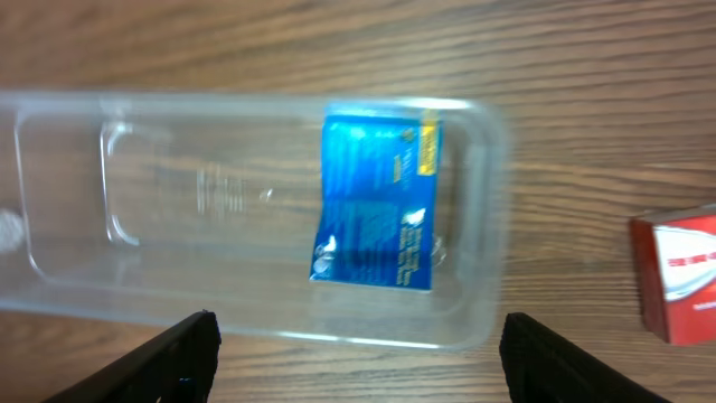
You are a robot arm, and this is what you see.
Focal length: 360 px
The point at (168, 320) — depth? About 327 millimeters.
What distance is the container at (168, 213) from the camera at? The depth is 311 millimeters.
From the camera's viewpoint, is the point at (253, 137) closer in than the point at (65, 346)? Yes.
